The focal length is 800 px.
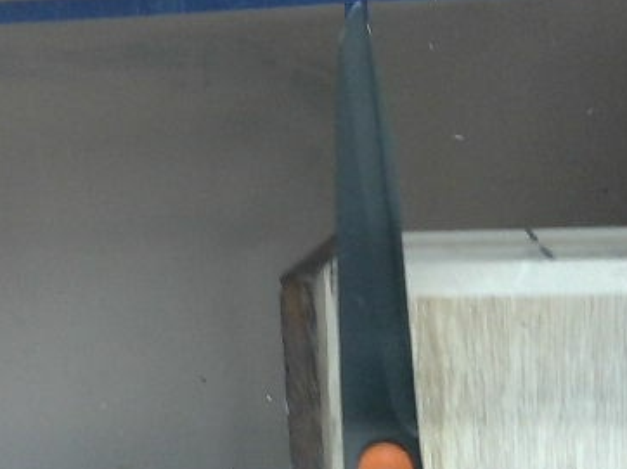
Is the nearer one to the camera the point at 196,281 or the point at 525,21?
the point at 525,21

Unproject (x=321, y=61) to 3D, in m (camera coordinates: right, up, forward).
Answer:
(0.004, 0.077, 0.366)

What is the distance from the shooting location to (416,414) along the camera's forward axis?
144 millimetres

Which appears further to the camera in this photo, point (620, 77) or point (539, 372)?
point (620, 77)

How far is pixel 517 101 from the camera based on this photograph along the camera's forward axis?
1.184 feet

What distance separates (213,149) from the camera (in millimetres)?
375

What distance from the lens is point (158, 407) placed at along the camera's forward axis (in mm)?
393

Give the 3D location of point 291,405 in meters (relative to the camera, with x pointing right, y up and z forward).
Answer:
(-0.005, -0.043, 0.201)

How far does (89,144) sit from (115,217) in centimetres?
3.6

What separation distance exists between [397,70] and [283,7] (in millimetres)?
58

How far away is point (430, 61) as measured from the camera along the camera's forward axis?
1.188 ft

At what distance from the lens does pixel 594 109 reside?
0.359 meters

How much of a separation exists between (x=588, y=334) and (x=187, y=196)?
0.656ft

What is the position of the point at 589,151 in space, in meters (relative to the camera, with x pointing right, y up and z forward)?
(0.123, 0.037, 0.361)

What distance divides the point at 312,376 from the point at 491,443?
9.1 cm

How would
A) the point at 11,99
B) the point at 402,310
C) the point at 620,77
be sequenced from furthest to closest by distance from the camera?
1. the point at 11,99
2. the point at 620,77
3. the point at 402,310

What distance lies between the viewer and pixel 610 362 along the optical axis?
0.819 ft

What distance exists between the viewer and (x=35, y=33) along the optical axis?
37.5 cm

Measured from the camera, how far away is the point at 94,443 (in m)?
0.399

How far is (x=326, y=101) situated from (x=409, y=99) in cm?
3.7

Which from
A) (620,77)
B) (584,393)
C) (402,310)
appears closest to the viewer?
(402,310)

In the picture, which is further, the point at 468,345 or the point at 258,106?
the point at 258,106

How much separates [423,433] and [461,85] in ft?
0.550
